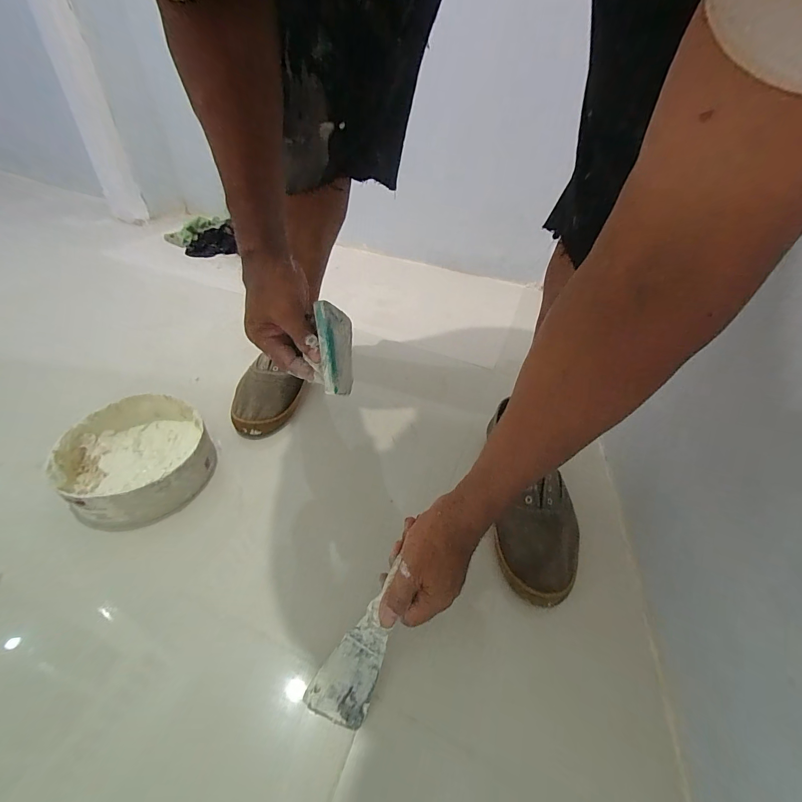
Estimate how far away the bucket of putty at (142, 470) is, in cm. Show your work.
Opposite edges: (57, 493), (203, 420)
True span: about 23.1 cm
Span in pixels = sqrt((203 - 57)^2 + (493 - 420)^2) = 163 px
Focal length: about 360 px
Distance = focal length * true span / span in pixels = 360 * 23.1 / 163 = 51.0 cm
